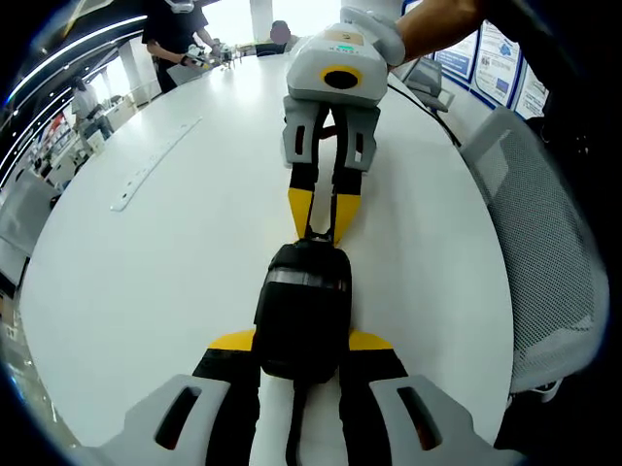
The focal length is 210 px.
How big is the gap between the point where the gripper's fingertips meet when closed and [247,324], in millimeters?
79

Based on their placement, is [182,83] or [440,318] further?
[182,83]

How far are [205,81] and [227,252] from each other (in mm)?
1071

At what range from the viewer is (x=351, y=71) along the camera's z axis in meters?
0.104

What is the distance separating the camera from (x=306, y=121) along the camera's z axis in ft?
0.502

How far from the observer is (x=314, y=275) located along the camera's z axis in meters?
0.089

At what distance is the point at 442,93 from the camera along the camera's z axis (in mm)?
1746

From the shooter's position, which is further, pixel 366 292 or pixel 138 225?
pixel 138 225

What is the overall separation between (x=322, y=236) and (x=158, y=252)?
0.651 ft

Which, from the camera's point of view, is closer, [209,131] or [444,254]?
[444,254]

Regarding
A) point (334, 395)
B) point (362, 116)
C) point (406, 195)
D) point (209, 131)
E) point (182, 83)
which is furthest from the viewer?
point (182, 83)

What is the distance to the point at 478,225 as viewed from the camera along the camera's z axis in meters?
0.218

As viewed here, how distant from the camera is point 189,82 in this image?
82.3cm

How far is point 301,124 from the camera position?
0.154 metres

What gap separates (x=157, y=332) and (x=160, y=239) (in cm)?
11.9

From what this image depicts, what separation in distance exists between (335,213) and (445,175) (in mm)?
238

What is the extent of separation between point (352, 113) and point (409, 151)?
20.7 cm

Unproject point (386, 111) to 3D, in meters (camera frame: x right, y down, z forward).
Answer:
(0.193, -0.303, 0.403)

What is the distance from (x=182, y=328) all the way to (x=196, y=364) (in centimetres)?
3.9

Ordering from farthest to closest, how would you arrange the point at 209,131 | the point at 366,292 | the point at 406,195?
the point at 209,131 → the point at 406,195 → the point at 366,292

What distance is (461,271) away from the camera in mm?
186

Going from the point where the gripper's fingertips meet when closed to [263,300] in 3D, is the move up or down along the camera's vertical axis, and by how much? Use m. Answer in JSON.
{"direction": "up", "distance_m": 0.031}

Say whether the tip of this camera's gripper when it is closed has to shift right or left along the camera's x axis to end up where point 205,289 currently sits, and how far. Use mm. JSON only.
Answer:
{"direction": "left", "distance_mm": 105}

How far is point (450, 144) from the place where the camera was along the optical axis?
331 millimetres

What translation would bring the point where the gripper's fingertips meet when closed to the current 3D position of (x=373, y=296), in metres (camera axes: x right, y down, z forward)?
(0.059, -0.001, 0.063)

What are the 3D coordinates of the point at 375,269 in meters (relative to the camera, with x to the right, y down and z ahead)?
(0.068, 0.033, 0.193)

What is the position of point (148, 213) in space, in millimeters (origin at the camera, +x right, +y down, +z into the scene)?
(-239, -34, 240)
